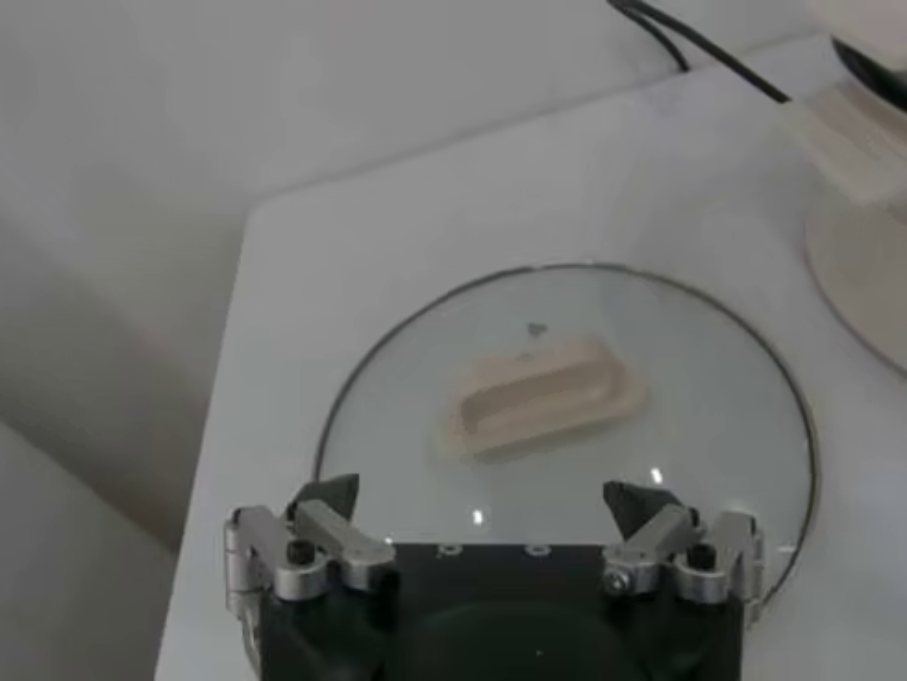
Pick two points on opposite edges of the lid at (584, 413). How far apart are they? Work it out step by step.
Actual size ≈ 27.4 cm
Opposite edges: (348, 381), (814, 446)
Size in the image = sqrt((814 - 348)^2 + (446 - 381)^2) = 471 px
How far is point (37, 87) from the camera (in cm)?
49.5
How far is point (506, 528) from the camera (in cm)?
31.6
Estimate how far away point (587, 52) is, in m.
0.543
